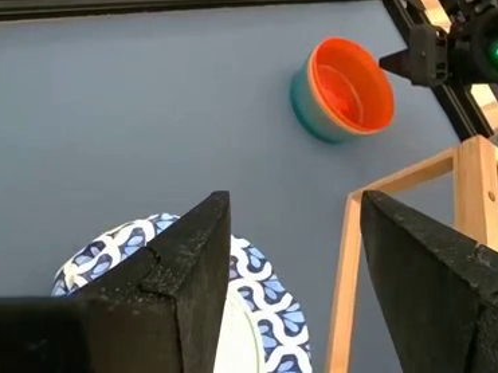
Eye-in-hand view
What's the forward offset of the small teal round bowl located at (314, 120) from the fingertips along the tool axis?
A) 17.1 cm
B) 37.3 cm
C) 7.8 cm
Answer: B) 37.3 cm
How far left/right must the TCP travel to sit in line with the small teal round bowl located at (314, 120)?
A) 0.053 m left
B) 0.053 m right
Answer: B) 0.053 m right
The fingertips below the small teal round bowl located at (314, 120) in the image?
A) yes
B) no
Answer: A) yes
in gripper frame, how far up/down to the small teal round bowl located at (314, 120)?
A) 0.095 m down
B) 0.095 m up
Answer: A) 0.095 m down
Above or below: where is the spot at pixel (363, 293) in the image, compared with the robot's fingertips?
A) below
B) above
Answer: A) below
